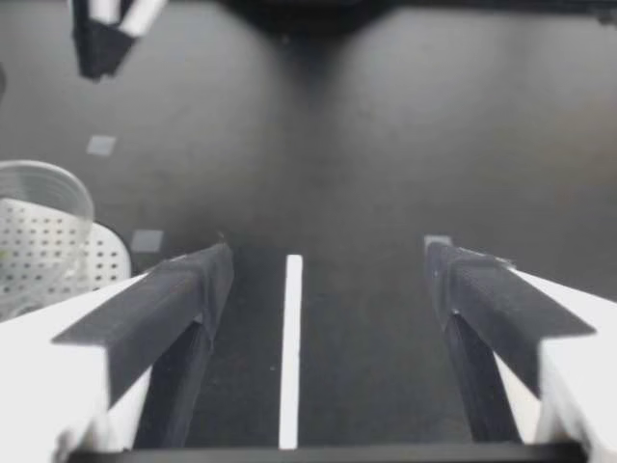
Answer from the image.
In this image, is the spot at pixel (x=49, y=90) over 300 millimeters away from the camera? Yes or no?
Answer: yes
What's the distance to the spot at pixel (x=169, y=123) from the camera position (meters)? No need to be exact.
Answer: Approximately 0.51 meters.
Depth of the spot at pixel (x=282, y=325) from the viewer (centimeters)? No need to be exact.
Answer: The depth is 41 centimeters.
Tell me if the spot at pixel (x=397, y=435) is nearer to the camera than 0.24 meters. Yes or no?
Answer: no
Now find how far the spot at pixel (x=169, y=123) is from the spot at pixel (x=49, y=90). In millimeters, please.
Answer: Roughly 112 millimeters in a straight line.
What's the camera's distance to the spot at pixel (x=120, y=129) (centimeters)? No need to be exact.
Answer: Approximately 51 centimeters.
